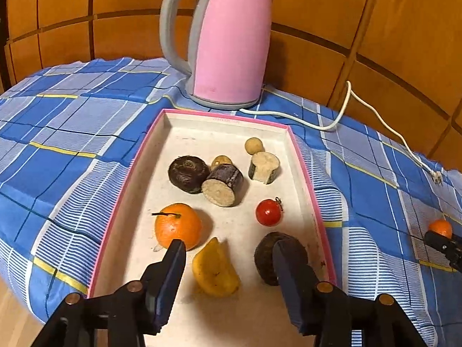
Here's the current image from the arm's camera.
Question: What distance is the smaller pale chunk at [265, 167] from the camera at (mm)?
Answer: 238

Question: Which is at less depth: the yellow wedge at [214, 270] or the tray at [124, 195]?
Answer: yellow wedge

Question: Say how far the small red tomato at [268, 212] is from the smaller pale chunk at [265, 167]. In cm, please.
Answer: 5.9

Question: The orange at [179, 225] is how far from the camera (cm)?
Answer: 16.2

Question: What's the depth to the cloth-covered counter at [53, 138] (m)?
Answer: 0.258

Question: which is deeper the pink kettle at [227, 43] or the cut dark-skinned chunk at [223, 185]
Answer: pink kettle

